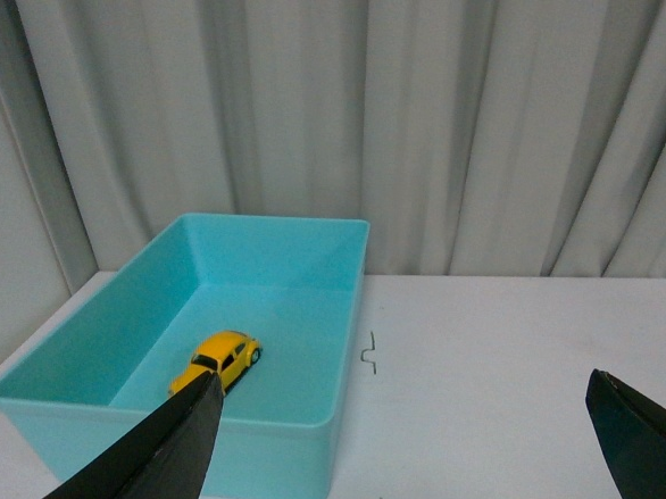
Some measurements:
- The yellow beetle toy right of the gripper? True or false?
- false
